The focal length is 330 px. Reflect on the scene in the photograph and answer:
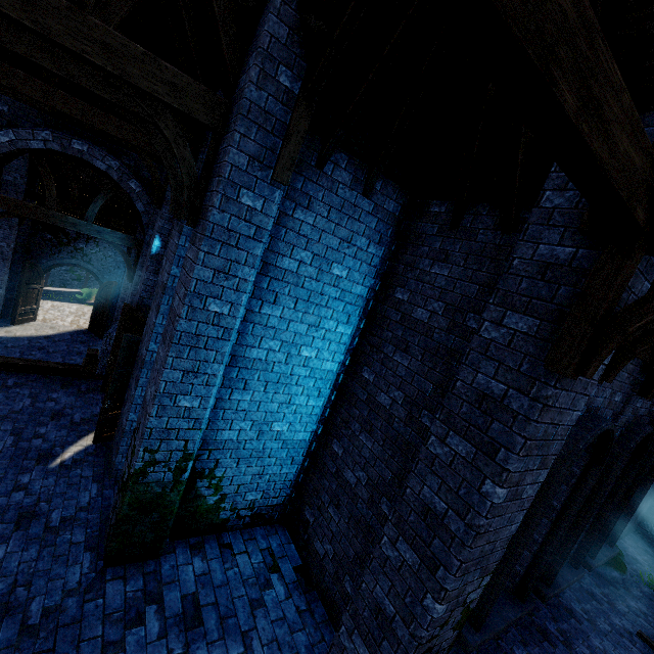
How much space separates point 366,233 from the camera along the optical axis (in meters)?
5.66

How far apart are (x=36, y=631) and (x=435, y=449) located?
17.9ft

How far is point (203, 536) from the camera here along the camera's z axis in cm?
612

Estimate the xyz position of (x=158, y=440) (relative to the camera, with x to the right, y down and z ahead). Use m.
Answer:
(-2.44, 1.65, 4.75)

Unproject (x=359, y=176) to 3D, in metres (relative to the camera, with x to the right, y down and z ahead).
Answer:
(0.52, -2.41, 5.23)

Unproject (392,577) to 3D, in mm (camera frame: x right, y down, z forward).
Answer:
(835, 3177, 4141)

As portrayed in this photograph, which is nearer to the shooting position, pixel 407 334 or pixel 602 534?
pixel 407 334

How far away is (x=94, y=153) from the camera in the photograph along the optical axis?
1000cm

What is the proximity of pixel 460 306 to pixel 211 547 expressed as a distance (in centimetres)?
606

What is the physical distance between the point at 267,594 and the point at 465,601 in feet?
10.9

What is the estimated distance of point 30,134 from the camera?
919 centimetres

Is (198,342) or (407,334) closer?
(198,342)

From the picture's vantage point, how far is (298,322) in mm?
5590

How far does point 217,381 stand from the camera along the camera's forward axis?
16.1ft

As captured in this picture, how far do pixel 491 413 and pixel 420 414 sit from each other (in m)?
1.41

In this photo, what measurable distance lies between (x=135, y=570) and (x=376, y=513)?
12.8 ft

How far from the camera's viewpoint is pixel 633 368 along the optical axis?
585 cm

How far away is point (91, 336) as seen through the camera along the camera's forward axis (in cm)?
1888

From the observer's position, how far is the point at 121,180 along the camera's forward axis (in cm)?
1052

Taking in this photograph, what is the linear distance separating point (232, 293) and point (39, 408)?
6.74m

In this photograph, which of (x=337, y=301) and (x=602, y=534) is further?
(x=602, y=534)

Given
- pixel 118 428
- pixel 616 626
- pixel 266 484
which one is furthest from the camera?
pixel 616 626

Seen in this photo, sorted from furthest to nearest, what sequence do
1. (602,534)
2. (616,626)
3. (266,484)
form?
(602,534)
(616,626)
(266,484)
